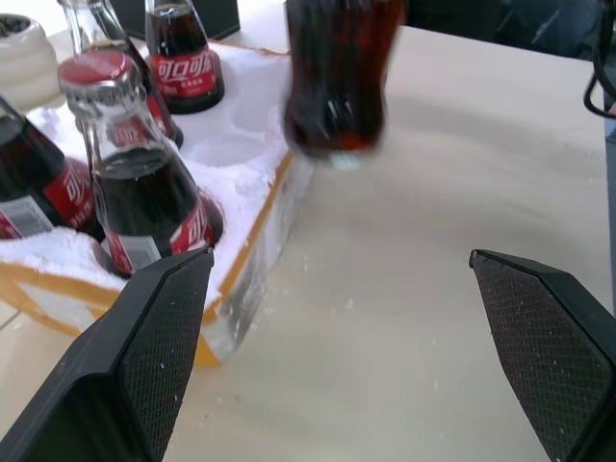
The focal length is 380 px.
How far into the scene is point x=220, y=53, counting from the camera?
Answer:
about 13 inches
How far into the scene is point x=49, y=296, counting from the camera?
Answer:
about 8 inches
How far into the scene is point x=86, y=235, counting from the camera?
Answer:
about 9 inches
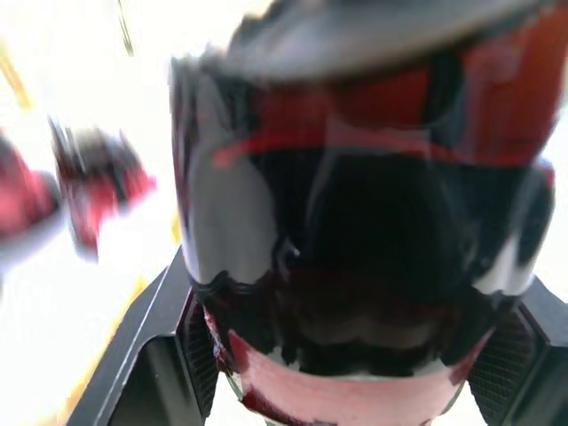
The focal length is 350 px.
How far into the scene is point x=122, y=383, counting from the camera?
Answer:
about 2 inches
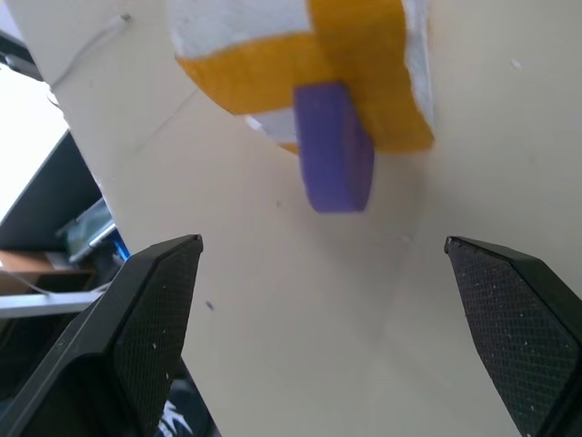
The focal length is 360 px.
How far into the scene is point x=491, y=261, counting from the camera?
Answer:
about 3 inches
